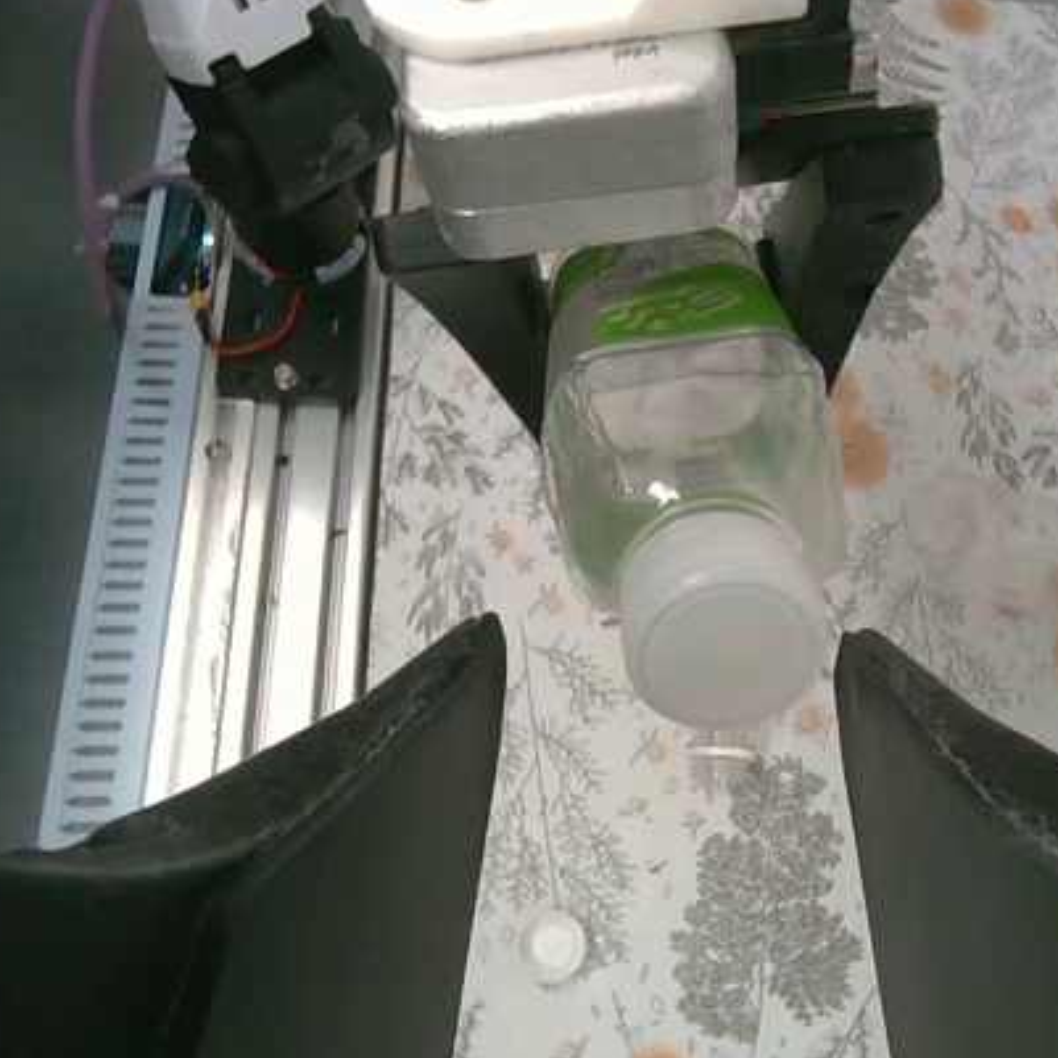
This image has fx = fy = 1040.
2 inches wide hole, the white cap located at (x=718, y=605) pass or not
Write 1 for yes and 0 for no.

1

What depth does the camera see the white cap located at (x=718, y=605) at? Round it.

Roughly 15 centimeters.

